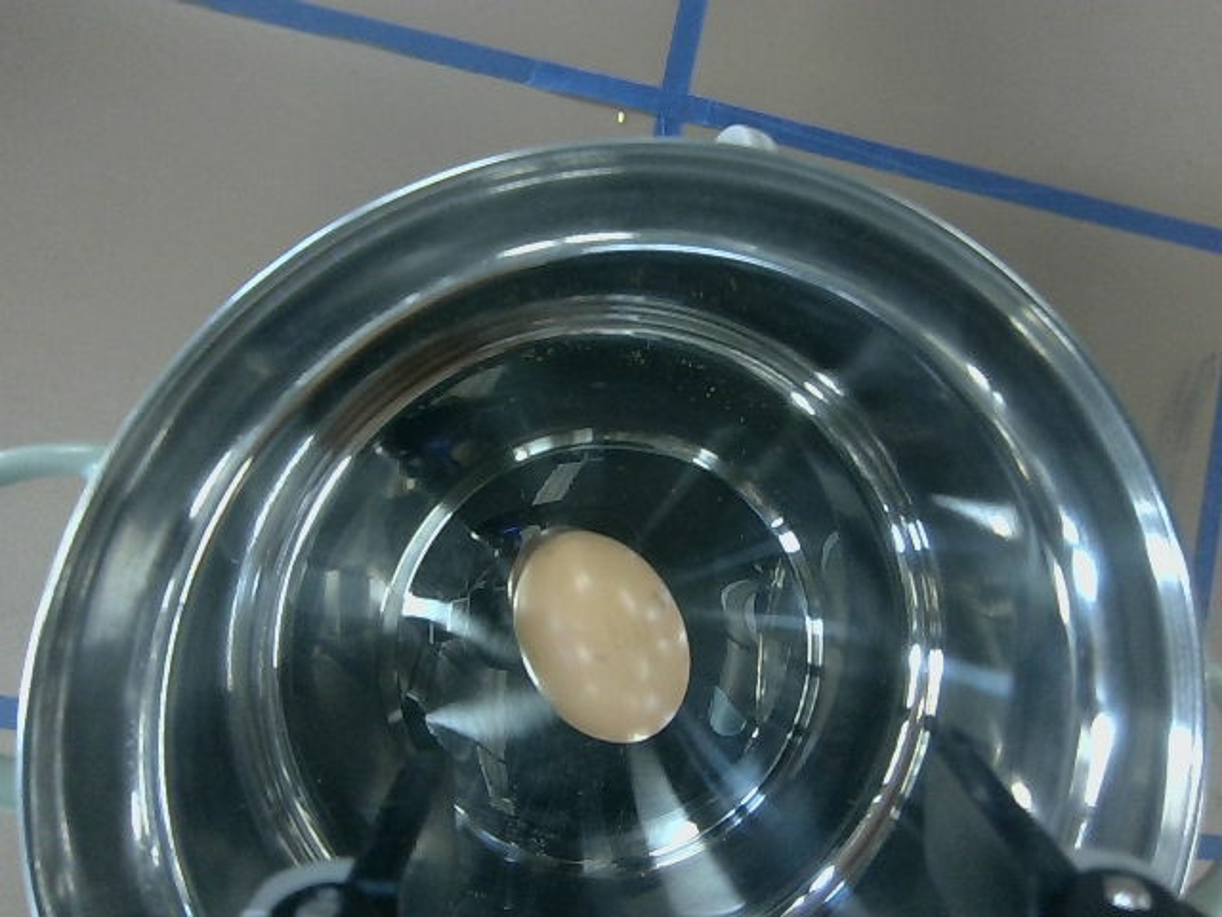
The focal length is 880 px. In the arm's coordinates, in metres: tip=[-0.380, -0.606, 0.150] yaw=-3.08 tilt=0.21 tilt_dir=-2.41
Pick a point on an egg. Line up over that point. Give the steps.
Egg: at (600, 631)
Where the gripper would land: (619, 687)
Offset right in the image: about -0.005 m
Offset up in the image: about 0.014 m
Image right, in the arm's axes = (cos(yaw), sin(yaw)) = (cos(-3.08), sin(-3.08)) = (-0.998, -0.062)
Image up, in the arm's axes = (-sin(yaw), cos(yaw)) = (0.062, -0.998)
Move = offset right * image right + offset up * image up = -0.005 * (-0.998, -0.062) + 0.014 * (0.062, -0.998) = (0.006, -0.014) m
Target = tip + move = (-0.380, -0.606) + (0.006, -0.014) = (-0.374, -0.620) m
Length of the move = sqrt(0.006^2 + (-0.014)^2) = 0.015 m
Lined up to begin with (within 0.02 m)? 0.015 < 0.02, so yes
